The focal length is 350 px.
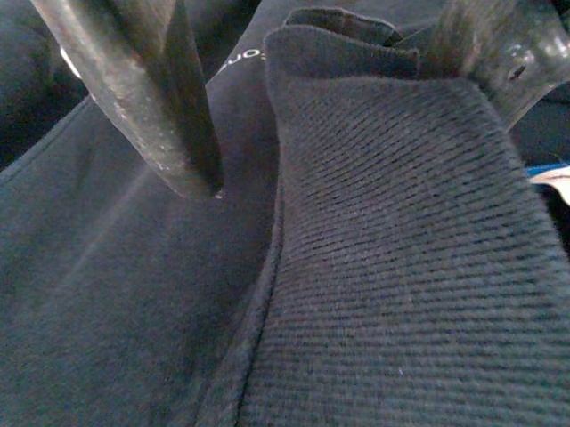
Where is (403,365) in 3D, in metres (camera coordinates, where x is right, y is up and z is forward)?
(0.021, -0.026, 0.060)

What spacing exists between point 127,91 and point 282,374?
0.195 feet

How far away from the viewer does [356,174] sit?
73 millimetres

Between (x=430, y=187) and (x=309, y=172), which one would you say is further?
(x=309, y=172)

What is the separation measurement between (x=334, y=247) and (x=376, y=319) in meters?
0.017

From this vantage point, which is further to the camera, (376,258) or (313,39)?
(313,39)

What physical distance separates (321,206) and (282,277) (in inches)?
0.72

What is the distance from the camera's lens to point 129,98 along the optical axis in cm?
6.1

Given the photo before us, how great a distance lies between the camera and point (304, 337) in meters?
0.070

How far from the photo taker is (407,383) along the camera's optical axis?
59 mm

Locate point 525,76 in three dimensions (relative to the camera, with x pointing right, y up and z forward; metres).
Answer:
(0.041, 0.024, 0.060)

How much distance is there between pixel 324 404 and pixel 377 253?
29mm

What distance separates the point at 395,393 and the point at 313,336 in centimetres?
1.8

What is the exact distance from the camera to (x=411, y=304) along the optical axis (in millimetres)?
63

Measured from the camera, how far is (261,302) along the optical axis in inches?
3.09

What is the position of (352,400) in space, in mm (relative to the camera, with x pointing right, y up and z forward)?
(12, -33, 62)

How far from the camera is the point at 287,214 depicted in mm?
85

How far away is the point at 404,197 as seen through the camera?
0.214 ft

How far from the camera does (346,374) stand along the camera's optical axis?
64 mm

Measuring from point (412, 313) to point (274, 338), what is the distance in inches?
1.12
